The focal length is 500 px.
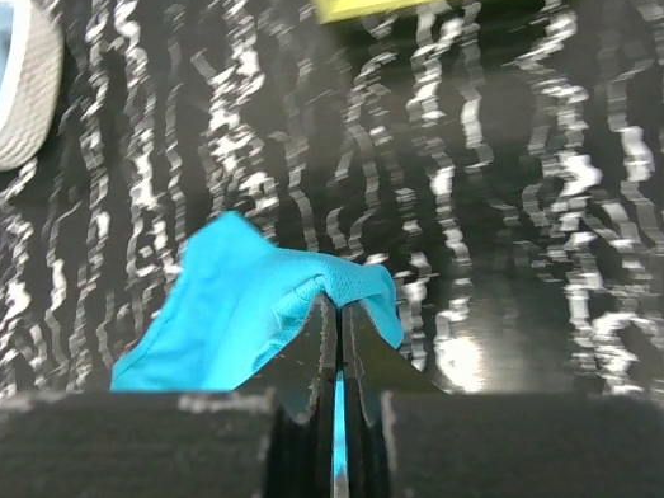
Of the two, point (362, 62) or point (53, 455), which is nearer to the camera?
point (53, 455)

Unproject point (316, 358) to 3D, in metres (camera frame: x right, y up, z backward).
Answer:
(-0.003, -0.021, -0.095)

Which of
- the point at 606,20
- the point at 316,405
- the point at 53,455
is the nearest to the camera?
the point at 53,455

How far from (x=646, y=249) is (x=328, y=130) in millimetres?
321

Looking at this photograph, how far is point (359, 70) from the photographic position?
1.698ft

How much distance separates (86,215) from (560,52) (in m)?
0.528

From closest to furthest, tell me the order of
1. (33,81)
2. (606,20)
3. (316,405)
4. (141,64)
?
(316,405), (606,20), (33,81), (141,64)

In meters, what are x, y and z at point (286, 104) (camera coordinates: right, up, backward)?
(-0.049, 0.154, -0.529)

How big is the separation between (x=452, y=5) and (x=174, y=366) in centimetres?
46.6

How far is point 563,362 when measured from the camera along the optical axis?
43.5 centimetres

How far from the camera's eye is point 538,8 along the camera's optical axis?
487mm

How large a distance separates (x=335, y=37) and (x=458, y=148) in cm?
18.1

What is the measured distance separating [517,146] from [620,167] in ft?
0.308

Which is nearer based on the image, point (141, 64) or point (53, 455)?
point (53, 455)

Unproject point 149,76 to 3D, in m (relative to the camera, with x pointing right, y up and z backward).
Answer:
(-0.210, 0.198, -0.571)

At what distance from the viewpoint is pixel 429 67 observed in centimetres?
50.2

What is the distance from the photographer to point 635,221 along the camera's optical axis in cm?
43.9

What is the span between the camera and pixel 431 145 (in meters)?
0.489

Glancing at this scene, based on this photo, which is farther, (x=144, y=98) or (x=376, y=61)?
(x=144, y=98)

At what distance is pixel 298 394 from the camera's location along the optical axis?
0.078m

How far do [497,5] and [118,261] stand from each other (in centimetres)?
47.9

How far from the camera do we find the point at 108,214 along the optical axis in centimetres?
55.4

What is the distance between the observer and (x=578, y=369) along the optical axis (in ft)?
1.416
